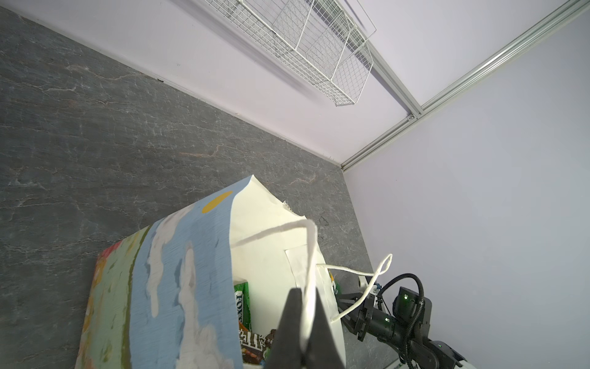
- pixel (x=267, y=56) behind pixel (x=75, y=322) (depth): 0.298 metres
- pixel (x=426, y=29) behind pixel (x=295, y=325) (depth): 0.497 metres
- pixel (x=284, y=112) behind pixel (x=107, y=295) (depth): 0.494 metres
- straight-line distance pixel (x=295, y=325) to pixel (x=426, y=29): 0.751 metres
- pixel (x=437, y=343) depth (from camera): 0.411 metres
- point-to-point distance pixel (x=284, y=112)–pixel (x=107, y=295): 0.624 metres
